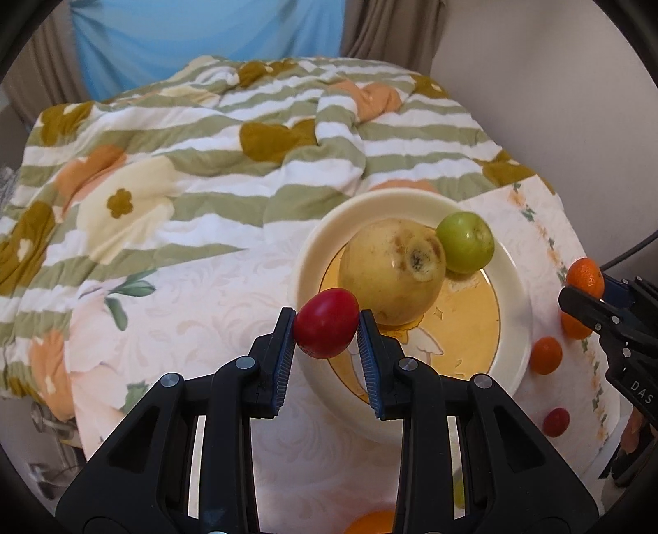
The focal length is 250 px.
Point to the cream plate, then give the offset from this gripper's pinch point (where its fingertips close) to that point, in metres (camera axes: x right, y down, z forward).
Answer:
(519,312), offset (0.166, 0.019, 0.038)

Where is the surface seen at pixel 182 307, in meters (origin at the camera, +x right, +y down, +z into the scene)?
(-0.115, 0.045, 0.175)

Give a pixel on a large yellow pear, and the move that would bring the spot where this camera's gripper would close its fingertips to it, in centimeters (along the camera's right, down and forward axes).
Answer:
(391, 267), offset (3.5, -2.6, 0.5)

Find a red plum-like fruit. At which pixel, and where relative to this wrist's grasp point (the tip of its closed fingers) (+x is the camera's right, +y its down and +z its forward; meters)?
[327,323], offset (0.000, -0.005, -0.029)

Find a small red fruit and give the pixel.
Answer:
(556, 422)

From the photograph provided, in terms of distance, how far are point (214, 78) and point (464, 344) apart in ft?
3.139

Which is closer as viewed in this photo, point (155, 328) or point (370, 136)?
point (155, 328)

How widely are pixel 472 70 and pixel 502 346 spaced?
111.8 cm

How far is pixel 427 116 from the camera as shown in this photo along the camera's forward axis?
66.2 cm

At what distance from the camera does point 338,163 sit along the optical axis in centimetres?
43.2

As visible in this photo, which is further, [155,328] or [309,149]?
[309,149]

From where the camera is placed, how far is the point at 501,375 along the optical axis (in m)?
0.147

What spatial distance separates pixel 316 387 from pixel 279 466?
0.077 metres

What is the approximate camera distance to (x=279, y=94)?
653mm

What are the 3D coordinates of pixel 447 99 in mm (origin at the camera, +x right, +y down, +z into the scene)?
(446, -566, 746)

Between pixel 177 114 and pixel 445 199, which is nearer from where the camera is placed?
pixel 445 199

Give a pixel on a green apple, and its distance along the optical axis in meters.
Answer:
[467,240], 0.169 meters

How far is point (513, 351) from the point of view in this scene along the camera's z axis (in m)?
0.155

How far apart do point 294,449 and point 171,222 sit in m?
0.443

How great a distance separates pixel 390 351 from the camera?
0.278 ft

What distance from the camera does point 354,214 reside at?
0.197 m

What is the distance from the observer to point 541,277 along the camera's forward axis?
219 millimetres
